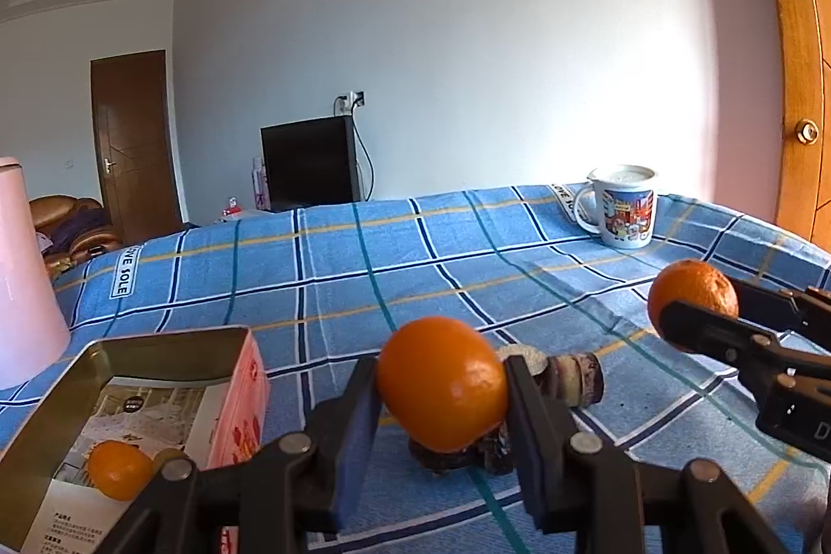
Query: the smooth orange at (443, 383) how wide
I need it in millimeters.
Result: approx. 32 millimetres
Query: What is the distance between the camera and the printed mug in millimeters?
Result: approx. 467 millimetres
Query: Tell me how far into the scene the smooth orange at (443, 383) sits, measured from the camera. I need it in millimeters.
Result: approx. 98 millimetres
